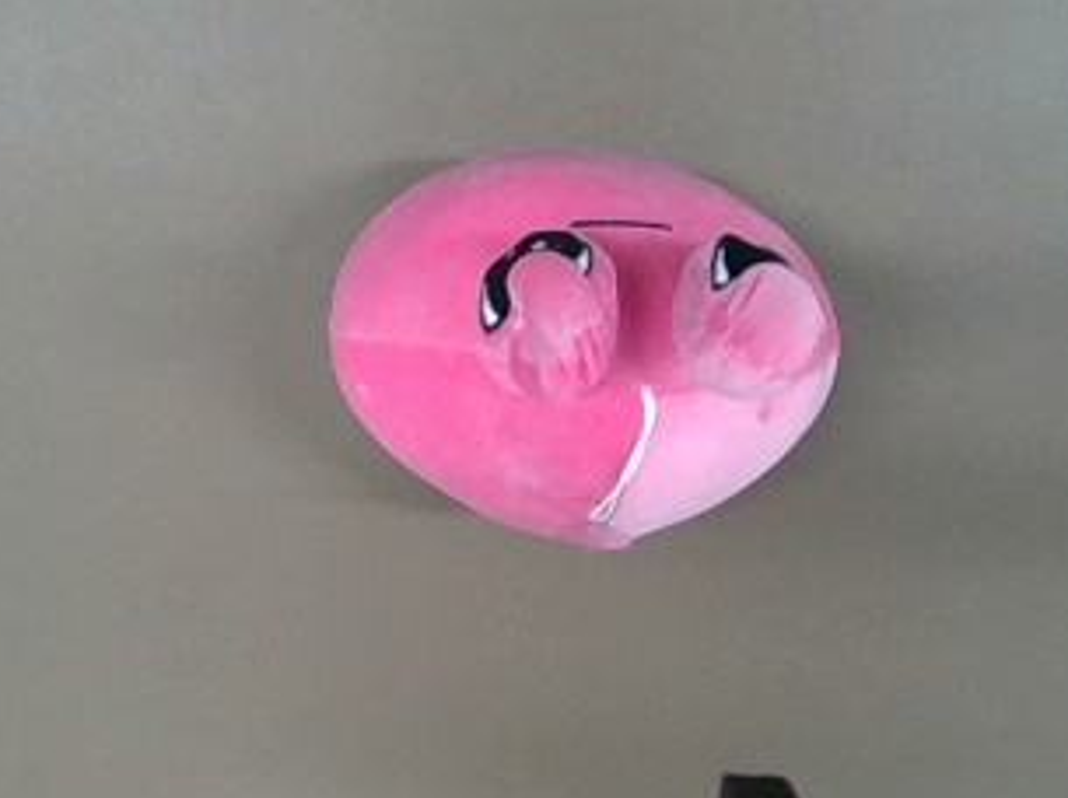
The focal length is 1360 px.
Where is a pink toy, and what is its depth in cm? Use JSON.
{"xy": [590, 344], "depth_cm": 40.9}
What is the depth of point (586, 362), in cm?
41.0
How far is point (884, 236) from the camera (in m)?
0.590
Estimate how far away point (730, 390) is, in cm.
41.9
